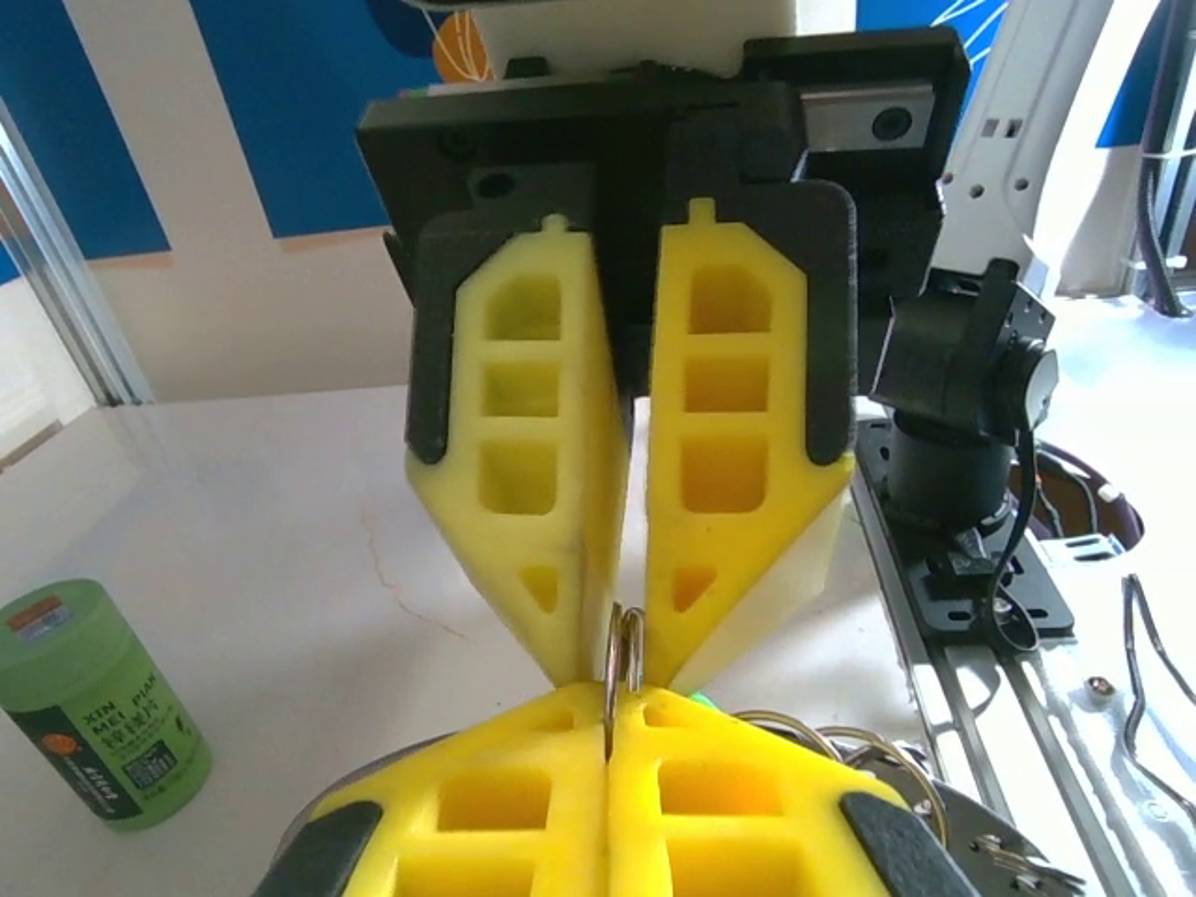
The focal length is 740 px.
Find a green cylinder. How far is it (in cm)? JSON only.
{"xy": [85, 692], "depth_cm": 28.6}
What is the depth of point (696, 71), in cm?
12.5
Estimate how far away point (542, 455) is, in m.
0.098
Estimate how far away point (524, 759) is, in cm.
7.2
